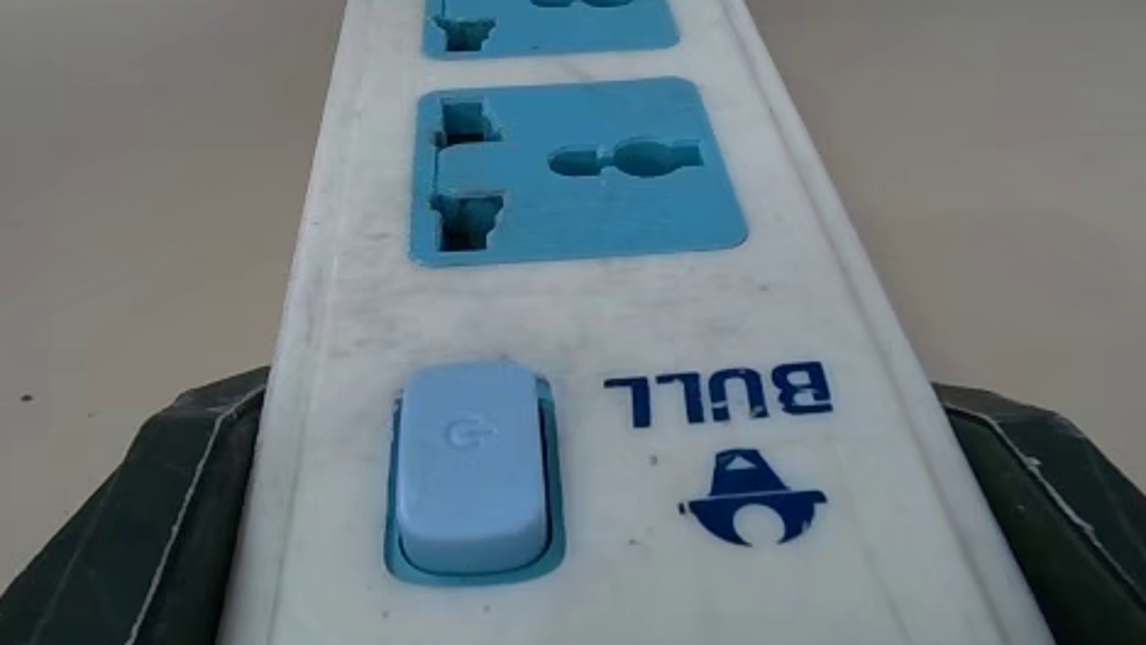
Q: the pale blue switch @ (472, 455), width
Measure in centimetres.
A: approximately 1.0 centimetres
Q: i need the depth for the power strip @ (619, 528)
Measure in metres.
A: approximately 0.067 metres
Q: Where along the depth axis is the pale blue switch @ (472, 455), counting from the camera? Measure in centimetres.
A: approximately 6.9 centimetres
